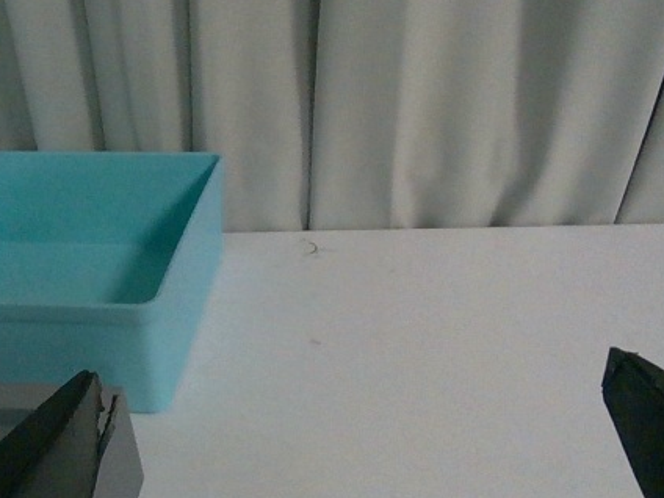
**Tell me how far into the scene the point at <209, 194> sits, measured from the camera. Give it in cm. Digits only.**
52.2

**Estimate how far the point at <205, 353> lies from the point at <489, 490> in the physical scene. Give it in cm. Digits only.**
23.1

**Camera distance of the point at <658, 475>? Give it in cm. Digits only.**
9.4

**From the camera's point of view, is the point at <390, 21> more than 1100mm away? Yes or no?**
no

